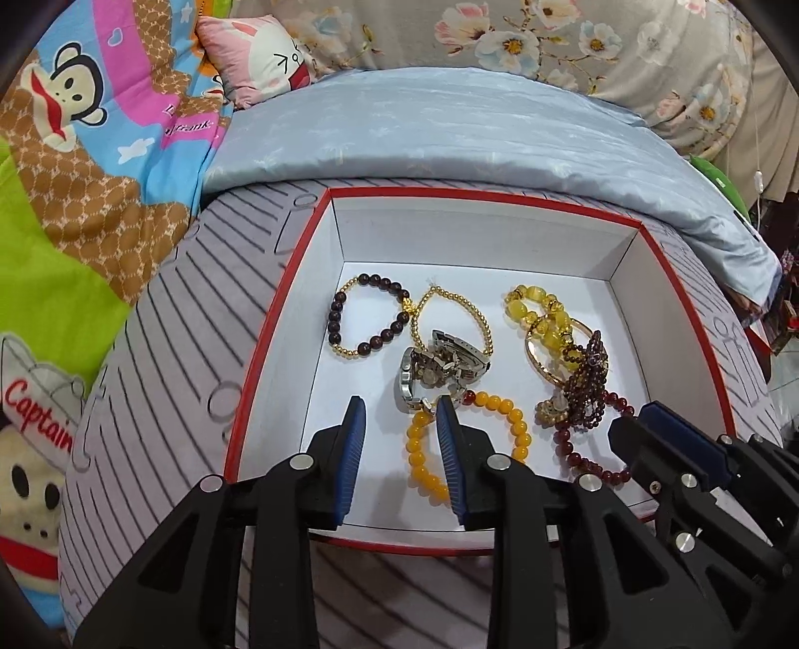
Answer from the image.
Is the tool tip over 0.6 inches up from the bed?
Yep.
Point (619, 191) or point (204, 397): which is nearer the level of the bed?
Point (204, 397).
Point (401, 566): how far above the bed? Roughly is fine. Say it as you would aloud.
Zero inches.
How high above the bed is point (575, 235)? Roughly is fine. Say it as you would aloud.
Two inches.
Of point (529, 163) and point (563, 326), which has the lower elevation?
Point (563, 326).
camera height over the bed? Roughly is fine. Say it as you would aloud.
Six inches.
